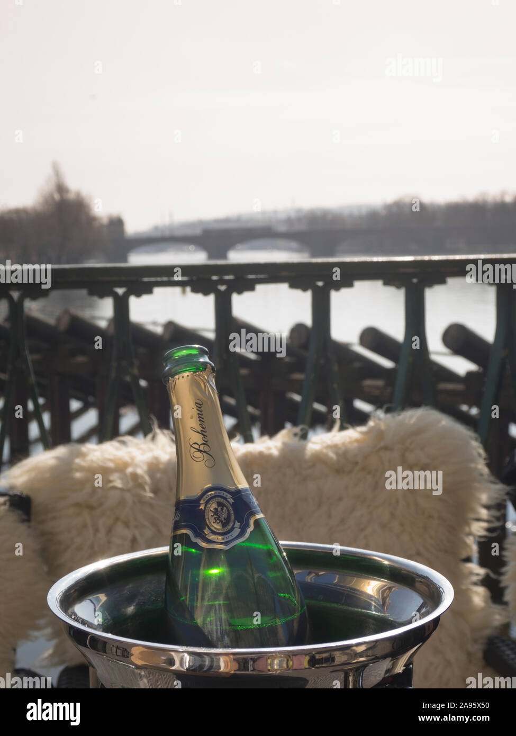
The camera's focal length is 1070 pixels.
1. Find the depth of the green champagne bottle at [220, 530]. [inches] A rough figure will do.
About 25 in.
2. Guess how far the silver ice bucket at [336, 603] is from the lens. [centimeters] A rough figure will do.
The silver ice bucket at [336, 603] sits about 66 cm away.
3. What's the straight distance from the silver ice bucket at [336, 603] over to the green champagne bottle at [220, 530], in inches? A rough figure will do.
Around 3 in, point to point.
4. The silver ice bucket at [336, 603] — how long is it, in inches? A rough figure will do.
It's 9 in long.
